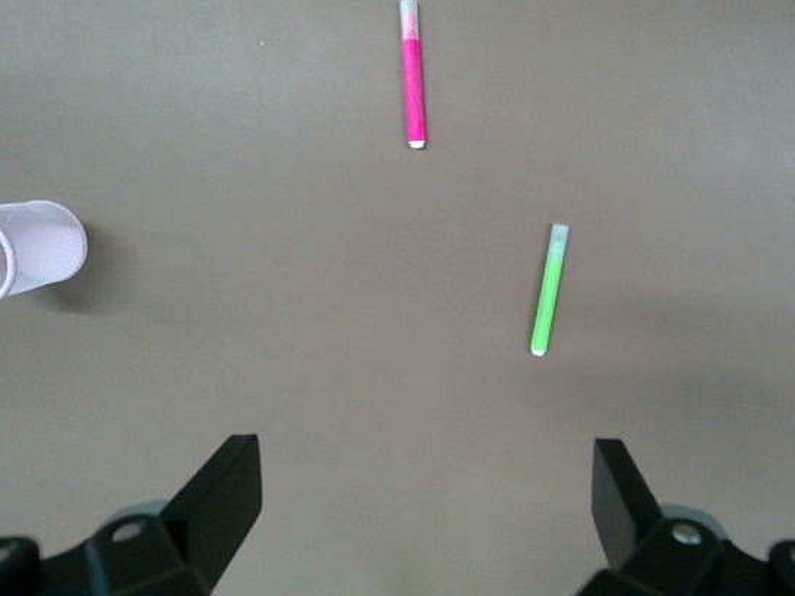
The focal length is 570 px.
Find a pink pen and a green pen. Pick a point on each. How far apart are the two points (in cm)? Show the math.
Pink pen: at (412, 72), depth ≈ 52.3 cm
Green pen: at (548, 290), depth ≈ 55.8 cm
Difference across the image ≈ 24.2 cm
Depth difference = 55.8 - 52.3 = 3.5 cm
Distance = √(difference across the image² + depth difference²) = √(24.2² + 3.5²) = 24.5 cm
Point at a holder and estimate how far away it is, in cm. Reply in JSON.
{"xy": [35, 249], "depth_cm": 47.9}
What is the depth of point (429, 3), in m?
0.520
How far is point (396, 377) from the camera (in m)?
0.582
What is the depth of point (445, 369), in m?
0.580
